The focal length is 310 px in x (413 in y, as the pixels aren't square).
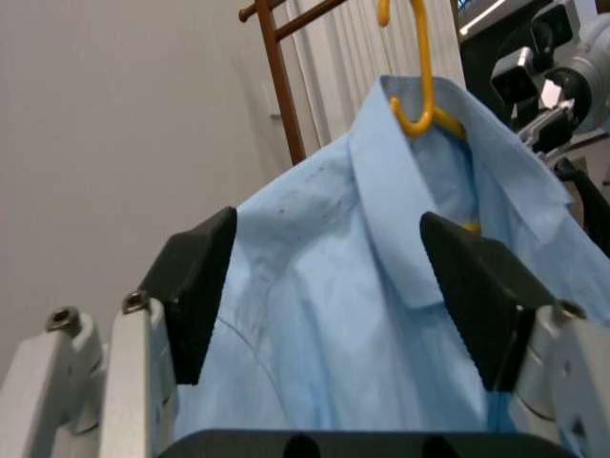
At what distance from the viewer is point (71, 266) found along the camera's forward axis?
50.0 cm

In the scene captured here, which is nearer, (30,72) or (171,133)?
(30,72)

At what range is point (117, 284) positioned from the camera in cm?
55.8

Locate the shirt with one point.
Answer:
(361,316)

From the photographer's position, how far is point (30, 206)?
0.463 meters

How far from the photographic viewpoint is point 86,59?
0.567 m

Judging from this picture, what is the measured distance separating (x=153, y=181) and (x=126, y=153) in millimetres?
66

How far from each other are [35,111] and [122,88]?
0.164 metres

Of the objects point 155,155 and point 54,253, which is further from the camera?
point 155,155

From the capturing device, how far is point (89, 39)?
581 millimetres

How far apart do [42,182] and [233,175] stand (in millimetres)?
437

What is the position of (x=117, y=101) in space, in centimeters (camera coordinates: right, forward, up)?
(-36.1, 60.6, 19.2)

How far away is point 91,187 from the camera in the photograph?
540 mm

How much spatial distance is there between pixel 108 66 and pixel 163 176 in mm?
186

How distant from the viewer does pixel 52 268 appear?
0.478 metres

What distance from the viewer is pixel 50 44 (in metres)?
0.521

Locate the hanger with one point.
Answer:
(427, 95)

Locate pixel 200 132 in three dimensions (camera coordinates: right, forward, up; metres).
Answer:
(-0.254, 0.779, 0.188)
